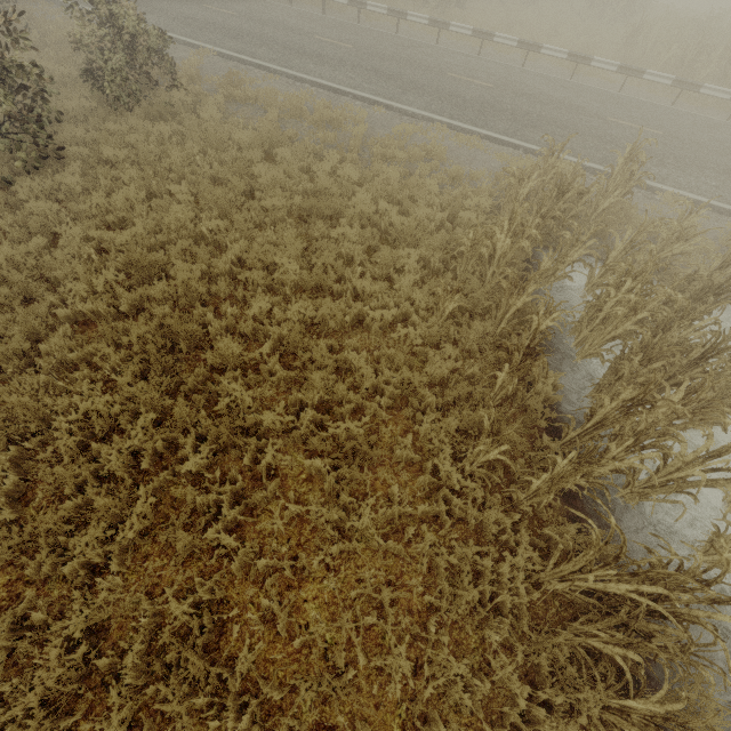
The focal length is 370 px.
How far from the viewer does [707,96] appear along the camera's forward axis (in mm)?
15094

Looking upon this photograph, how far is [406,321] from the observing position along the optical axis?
22.0 feet

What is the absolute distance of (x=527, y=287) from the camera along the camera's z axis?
6012mm

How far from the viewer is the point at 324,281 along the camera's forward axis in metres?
6.78

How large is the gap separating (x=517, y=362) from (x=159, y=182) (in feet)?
27.1

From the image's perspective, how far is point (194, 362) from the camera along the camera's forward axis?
588cm

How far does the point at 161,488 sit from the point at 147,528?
482 millimetres

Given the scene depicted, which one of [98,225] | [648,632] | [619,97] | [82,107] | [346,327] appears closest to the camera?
[648,632]

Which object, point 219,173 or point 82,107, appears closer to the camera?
point 219,173

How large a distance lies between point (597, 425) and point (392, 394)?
2849mm

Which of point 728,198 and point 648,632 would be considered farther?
point 728,198

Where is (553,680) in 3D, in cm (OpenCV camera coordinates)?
(190, 317, 369)

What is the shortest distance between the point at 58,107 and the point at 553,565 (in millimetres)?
14077

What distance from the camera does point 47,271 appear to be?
630 centimetres

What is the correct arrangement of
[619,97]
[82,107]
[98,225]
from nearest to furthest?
[98,225] → [82,107] → [619,97]

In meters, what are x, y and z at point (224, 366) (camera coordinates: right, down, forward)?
(-2.20, 0.01, 5.69)

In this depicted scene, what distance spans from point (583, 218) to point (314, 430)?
788 cm

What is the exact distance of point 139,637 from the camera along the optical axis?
11.9 feet

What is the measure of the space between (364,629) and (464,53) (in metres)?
20.6

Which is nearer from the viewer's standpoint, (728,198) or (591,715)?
(591,715)

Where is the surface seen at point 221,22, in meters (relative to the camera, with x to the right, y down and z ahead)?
(-5.91, -14.05, 14.96)

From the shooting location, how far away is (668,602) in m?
3.46

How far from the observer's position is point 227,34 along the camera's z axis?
14227 mm
